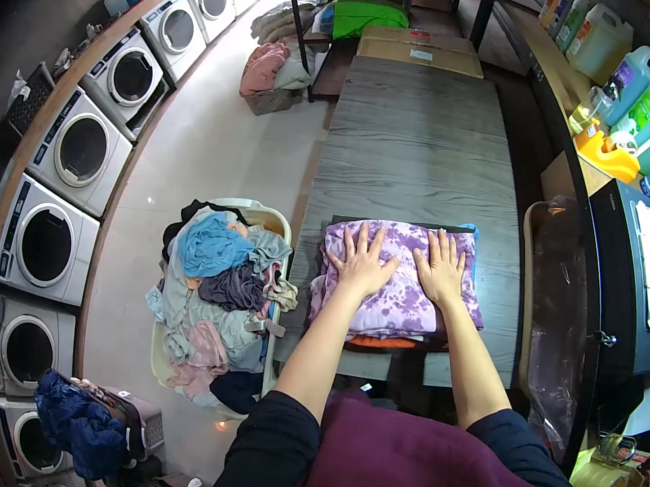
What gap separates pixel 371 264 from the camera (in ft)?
1.66

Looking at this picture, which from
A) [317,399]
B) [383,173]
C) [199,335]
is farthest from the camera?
[383,173]

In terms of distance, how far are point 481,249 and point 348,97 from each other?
1.962 feet

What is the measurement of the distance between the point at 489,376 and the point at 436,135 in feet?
2.19

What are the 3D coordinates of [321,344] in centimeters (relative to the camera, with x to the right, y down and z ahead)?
(-0.7, 13.4, 35.2)

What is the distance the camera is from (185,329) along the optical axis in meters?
0.58

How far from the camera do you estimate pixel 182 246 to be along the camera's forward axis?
60.6 cm

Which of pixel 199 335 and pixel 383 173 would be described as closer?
pixel 199 335

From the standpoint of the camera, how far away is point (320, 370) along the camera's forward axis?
1.084 ft

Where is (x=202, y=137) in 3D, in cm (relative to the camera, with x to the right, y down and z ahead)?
(-87.1, -74.6, 169.6)

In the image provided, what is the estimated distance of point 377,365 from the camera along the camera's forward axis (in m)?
0.55

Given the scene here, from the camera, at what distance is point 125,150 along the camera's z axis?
1.55 metres

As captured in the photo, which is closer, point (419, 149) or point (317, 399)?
point (317, 399)

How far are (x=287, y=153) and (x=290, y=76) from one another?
18.73 inches

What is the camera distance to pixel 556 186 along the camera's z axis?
831 millimetres

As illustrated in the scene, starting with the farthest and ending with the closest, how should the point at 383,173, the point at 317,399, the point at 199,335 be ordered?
the point at 383,173 → the point at 199,335 → the point at 317,399

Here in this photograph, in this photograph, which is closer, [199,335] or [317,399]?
[317,399]

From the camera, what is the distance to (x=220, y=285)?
58.8cm

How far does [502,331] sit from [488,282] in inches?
5.07

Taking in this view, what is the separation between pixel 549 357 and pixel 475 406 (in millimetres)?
436

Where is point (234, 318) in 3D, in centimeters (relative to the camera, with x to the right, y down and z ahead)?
(-20.9, 16.8, 59.3)

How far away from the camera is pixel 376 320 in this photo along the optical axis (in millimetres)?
469

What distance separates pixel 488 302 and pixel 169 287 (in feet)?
2.59
